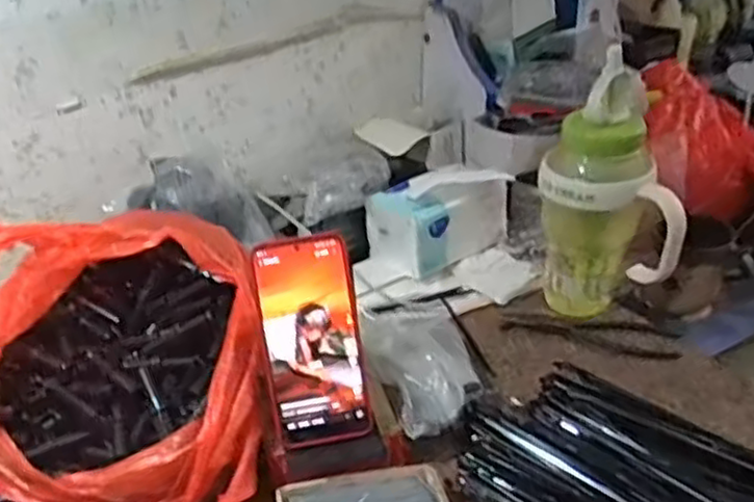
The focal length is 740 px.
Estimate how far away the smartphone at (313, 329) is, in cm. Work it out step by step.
Edges: (298, 238), (331, 444)
True size across the line of sight ≈ 16.6 cm
Size in pixels = sqrt((331 - 298)^2 + (444 - 238)^2) = 209 px
Distance = focal length * true size / size in pixels = 740 * 16.6 / 209 = 58.8 cm
